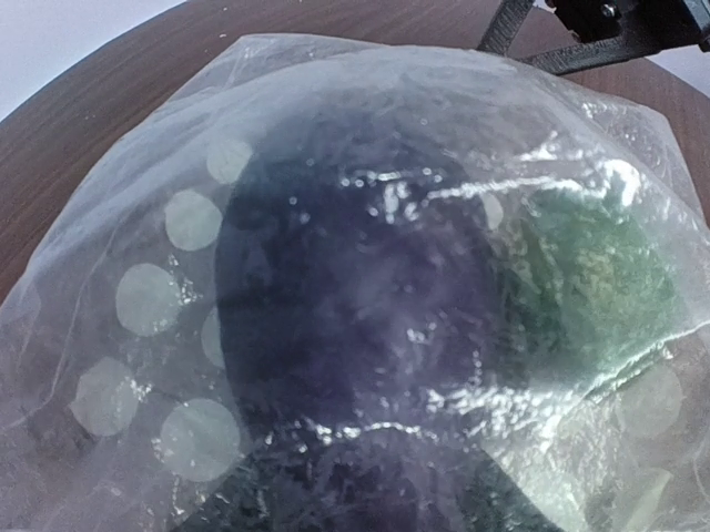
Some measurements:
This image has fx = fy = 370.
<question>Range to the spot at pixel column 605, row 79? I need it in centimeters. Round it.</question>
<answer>Roughly 27 centimeters</answer>
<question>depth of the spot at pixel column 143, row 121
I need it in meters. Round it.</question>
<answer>Roughly 0.20 meters</answer>
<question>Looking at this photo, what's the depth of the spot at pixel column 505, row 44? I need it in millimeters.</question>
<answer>Roughly 122 millimeters</answer>
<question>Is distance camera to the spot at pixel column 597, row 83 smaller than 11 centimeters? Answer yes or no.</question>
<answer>No</answer>
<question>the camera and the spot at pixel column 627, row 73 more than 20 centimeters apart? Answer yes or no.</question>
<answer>Yes</answer>
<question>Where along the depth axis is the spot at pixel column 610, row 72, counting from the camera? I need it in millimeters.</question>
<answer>Roughly 278 millimeters</answer>
